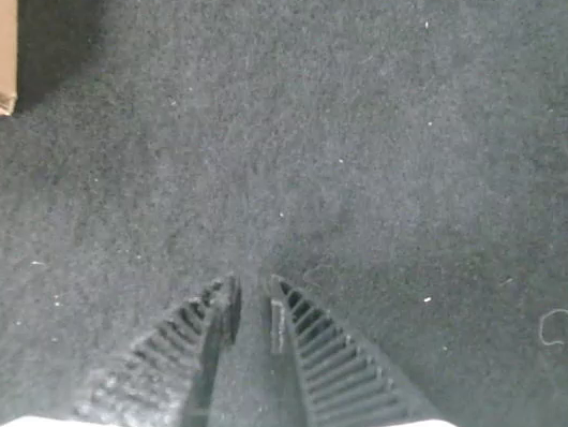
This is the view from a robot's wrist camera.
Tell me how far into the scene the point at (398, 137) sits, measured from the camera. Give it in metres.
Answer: 0.150 m.
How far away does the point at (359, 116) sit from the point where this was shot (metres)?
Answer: 0.151 m.
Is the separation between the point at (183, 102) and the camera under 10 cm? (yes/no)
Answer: No.
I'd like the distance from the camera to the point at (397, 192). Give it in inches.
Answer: 5.9 in.
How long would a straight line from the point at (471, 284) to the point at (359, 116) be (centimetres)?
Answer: 6.1 cm.
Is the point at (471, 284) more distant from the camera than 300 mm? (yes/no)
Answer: No.
